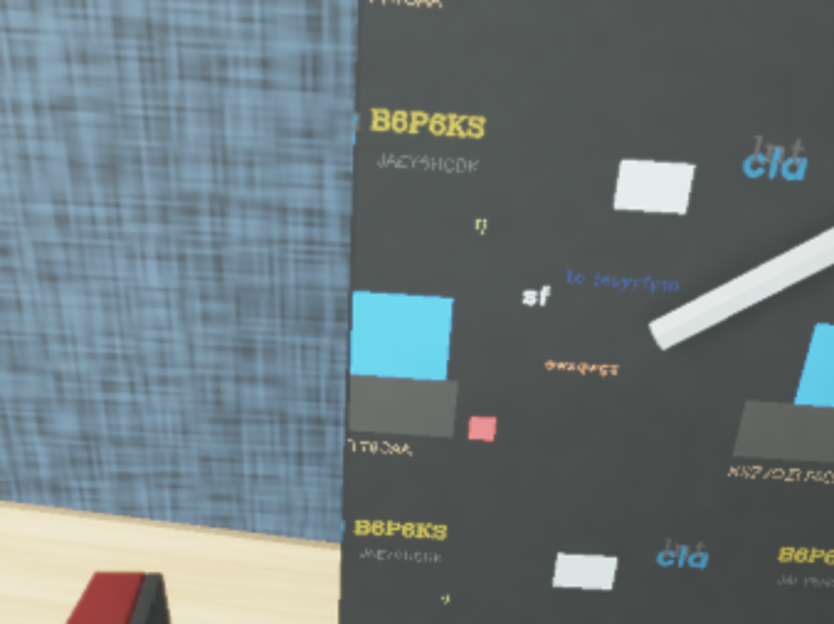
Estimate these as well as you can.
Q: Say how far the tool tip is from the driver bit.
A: 8.1 cm
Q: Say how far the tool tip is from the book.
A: 8.3 cm
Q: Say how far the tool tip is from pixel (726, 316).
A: 7.6 cm
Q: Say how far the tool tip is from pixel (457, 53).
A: 8.9 cm
